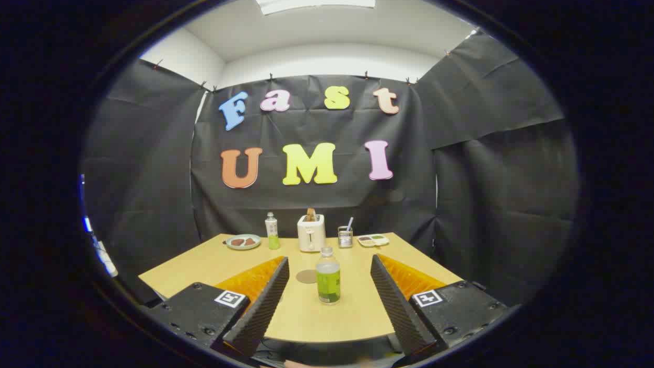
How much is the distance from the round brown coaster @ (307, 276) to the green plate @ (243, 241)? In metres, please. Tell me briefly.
Estimated: 0.491 meters.
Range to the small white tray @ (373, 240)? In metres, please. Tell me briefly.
Roughly 0.808 meters from the viewpoint.
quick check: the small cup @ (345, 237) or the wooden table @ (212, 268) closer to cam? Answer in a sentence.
The nearer one is the wooden table.
